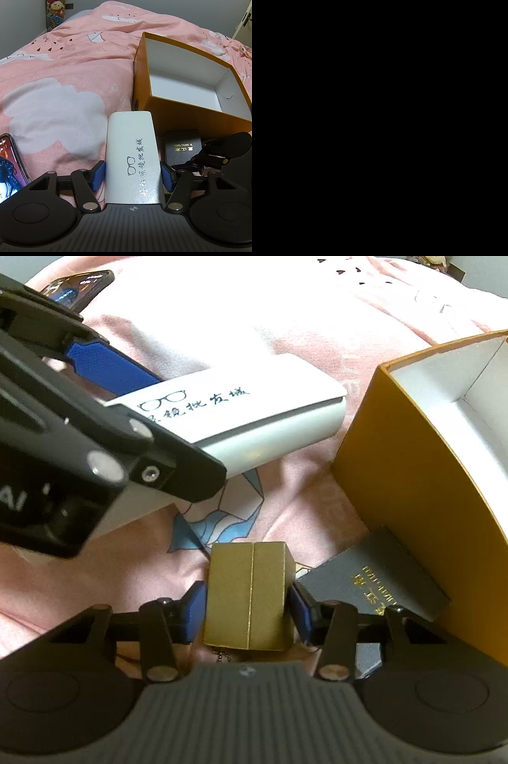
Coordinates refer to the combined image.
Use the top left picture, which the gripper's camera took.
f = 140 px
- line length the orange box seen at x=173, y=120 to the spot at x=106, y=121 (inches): 4.8
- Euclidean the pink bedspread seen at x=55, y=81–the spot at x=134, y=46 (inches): 11.8
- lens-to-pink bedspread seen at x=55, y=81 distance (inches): 7.0
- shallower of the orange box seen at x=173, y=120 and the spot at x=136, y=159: spot at x=136, y=159
